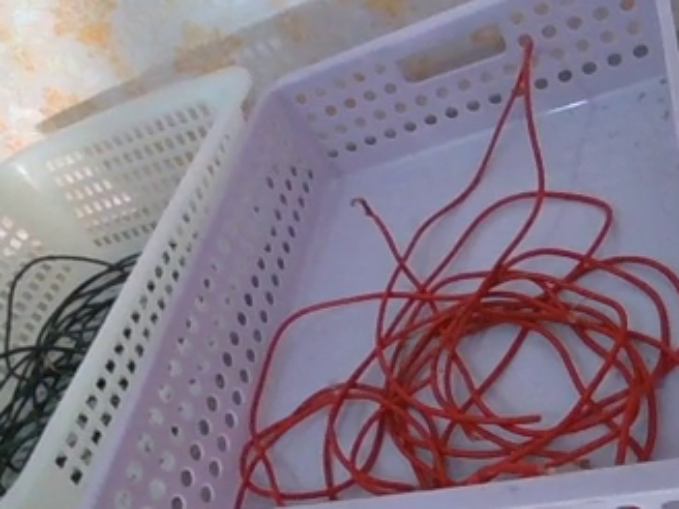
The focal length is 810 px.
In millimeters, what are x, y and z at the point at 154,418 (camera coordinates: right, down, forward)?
(-87, 78, 377)

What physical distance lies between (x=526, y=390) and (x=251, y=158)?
0.228 meters

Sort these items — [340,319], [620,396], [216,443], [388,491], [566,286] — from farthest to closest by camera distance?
1. [340,319]
2. [216,443]
3. [566,286]
4. [388,491]
5. [620,396]

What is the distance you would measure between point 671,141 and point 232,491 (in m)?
0.294

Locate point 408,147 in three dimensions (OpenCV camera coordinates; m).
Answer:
(0.046, -0.071, 0.548)

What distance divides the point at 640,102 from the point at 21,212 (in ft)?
1.506

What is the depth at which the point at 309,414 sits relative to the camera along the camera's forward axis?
40.6cm

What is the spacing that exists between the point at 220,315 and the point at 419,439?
13.3 cm

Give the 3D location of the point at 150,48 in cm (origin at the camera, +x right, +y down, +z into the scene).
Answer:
(-14.1, -15.2, 61.7)

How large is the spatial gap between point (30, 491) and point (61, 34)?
40.9 centimetres

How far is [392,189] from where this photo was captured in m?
0.533

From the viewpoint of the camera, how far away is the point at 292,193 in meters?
0.531

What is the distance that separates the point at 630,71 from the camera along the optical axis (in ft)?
1.575

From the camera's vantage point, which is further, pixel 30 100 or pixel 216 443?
pixel 30 100

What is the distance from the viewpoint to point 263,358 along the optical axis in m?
0.457

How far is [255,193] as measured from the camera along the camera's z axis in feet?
1.624

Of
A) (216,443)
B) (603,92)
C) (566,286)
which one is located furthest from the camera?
(603,92)

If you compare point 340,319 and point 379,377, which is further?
point 340,319

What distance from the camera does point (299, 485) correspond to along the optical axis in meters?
0.388

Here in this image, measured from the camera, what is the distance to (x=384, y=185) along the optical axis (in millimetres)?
541

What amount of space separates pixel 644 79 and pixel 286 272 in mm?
241

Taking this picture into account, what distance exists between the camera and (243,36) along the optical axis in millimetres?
594

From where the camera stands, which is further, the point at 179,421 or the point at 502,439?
the point at 179,421
